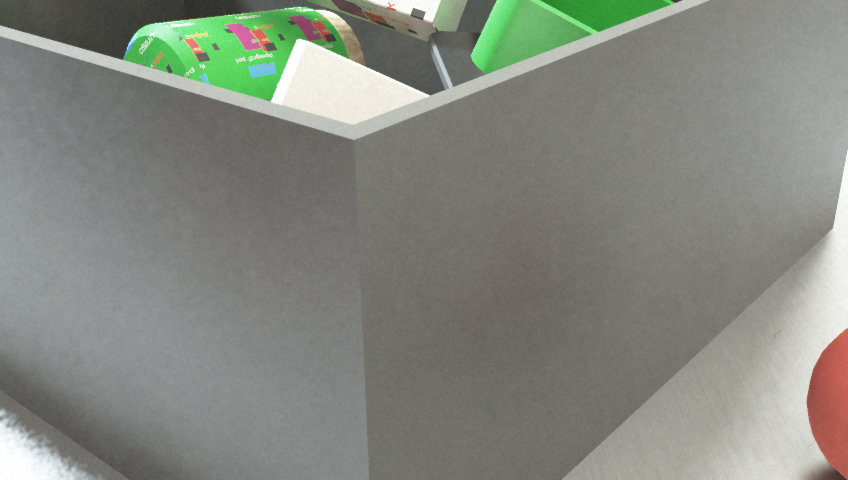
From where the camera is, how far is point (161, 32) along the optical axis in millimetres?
588

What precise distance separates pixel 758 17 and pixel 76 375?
310mm

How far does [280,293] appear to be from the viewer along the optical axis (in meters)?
0.279

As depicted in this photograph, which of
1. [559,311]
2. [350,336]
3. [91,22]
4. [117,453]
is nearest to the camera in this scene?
[350,336]

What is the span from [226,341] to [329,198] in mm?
79

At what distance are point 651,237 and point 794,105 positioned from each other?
13.9cm

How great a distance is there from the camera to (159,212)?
1.004ft

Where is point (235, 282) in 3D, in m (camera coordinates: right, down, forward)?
(-0.055, 0.013, 0.292)

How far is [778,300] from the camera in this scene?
510 millimetres

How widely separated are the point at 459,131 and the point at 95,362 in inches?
7.21

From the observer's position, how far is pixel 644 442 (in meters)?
0.405

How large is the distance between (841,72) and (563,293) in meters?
0.265

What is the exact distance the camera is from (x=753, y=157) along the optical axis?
1.480 ft

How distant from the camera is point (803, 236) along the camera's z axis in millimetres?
545

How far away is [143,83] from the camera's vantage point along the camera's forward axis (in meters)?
0.287

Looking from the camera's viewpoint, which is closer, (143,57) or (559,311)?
(559,311)

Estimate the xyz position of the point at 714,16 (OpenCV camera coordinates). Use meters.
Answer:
(0.110, -0.085, 0.377)

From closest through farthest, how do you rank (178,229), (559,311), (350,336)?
(350,336), (178,229), (559,311)

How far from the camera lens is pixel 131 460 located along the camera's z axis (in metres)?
0.381

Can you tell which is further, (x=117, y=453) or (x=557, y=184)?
(x=117, y=453)

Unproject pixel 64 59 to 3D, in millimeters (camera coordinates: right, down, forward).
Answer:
(-113, -57, 311)

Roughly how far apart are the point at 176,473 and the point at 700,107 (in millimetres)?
243

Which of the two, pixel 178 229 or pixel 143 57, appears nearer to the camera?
pixel 178 229
